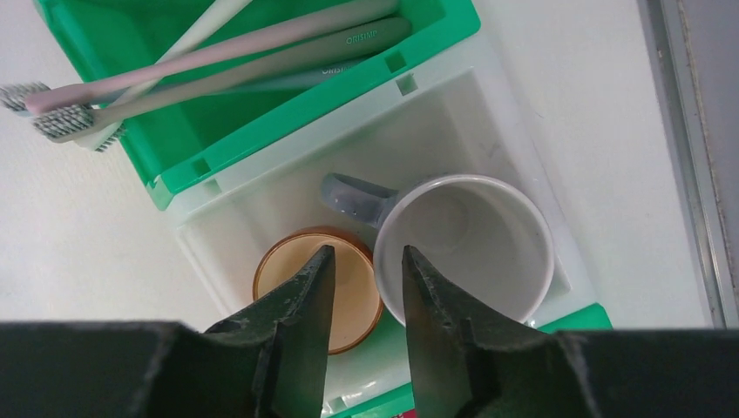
[request] How far from the camera would you say the spot at (142, 299) is (cm)? A rough figure will do. Just the number.
[reply] 25
[request] How far from the camera would you say the spot at (464, 56) is (cm)? A rough figure will do. Just the number.
[reply] 15
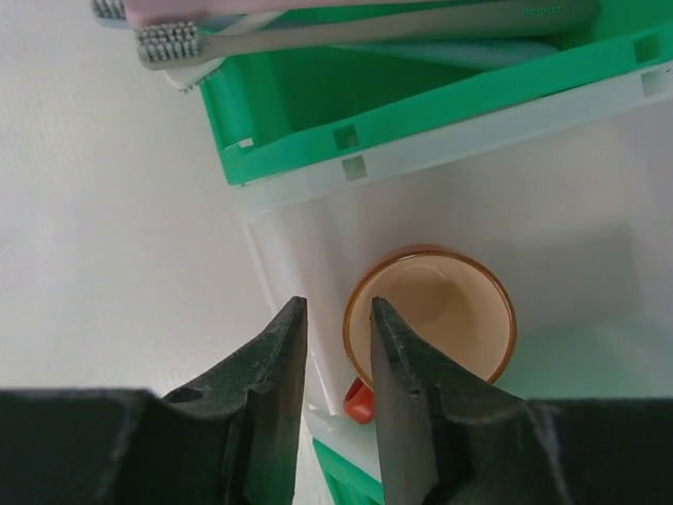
[request] How far from the camera would you say the spot at (140, 293) is (cm)? A rough figure will do. Just the number.
[reply] 24
[request] How far from the camera would you say the spot at (474, 408) is (cm)? A rough figure will do. Just the number.
[reply] 7
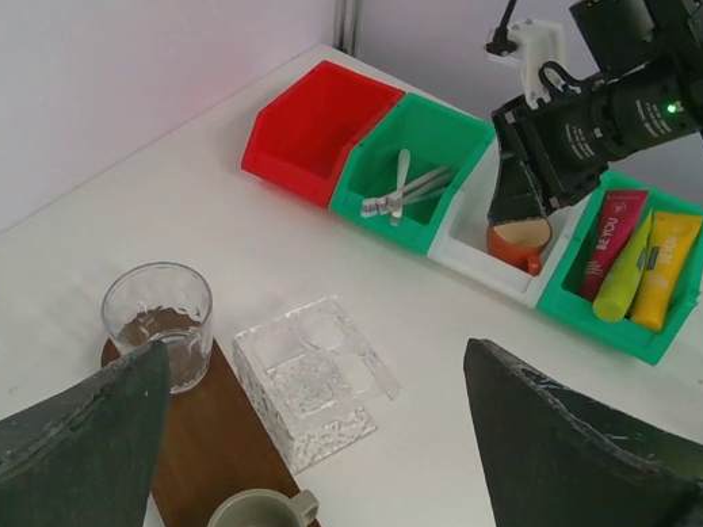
[request] How far from the camera would you say the spot at (183, 386) is (cm)? A rough figure will do. Just the number.
[reply] 48
[request] How far from the camera would you say the spot at (518, 129) is (cm)? A rough figure will do. Just the number.
[reply] 48
